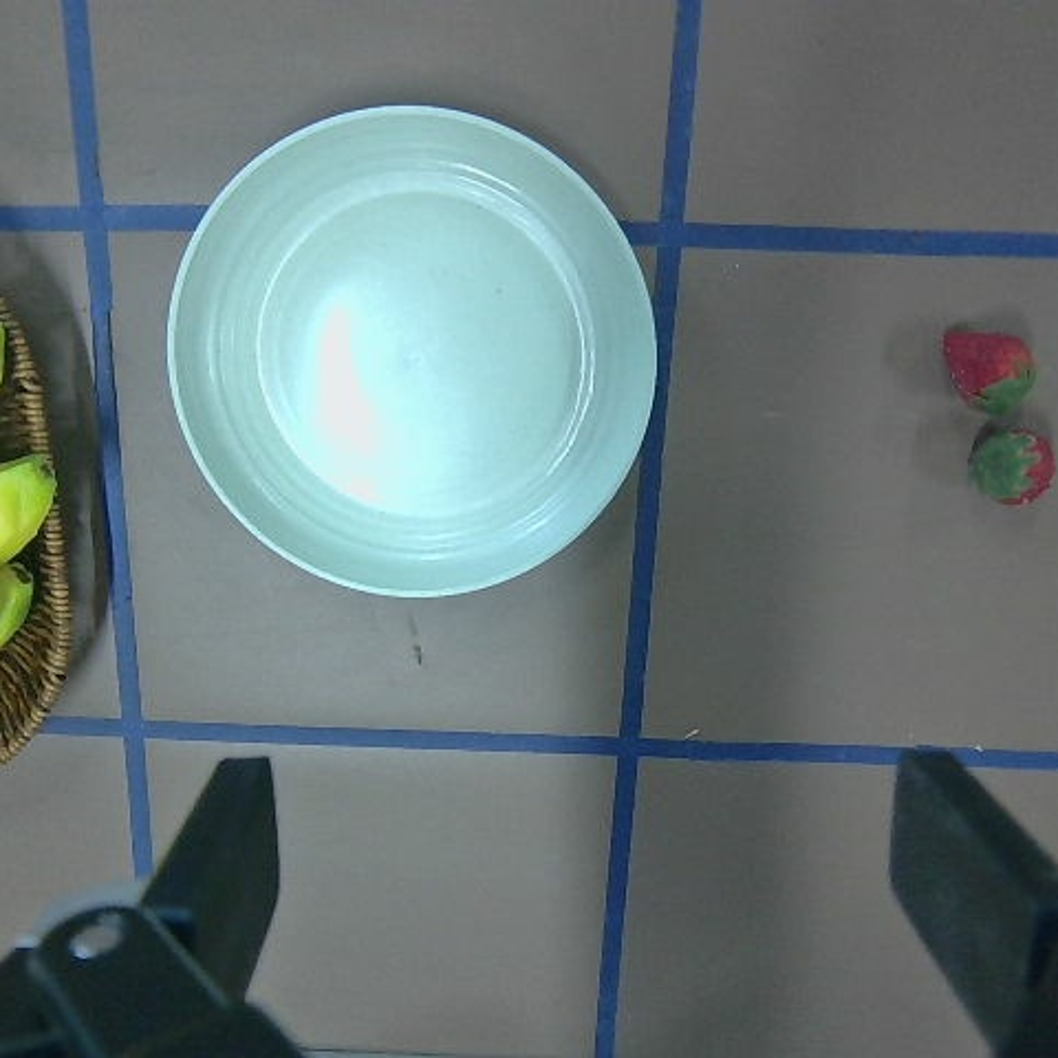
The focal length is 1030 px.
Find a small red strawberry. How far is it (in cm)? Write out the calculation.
Position in the image: (988, 364)
Edges: (989, 333), (989, 413)
Size in the image = 413 - 333 = 80 px
Physical size ≈ 3.2 cm
Depth = focal length · physical size / size in the image = 1030 · 3.2 / 80 = 41.2 cm
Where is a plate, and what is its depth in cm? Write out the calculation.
Position in the image: (415, 351)
Edges: (412, 106), (412, 596)
Size in the image = 596 - 106 = 490 px
Physical size ≈ 19.6 cm
Depth = focal length · physical size / size in the image = 1030 · 19.6 / 490 = 41.2 cm
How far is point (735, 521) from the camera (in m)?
0.46
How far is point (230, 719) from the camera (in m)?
0.49
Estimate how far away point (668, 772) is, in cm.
49.8
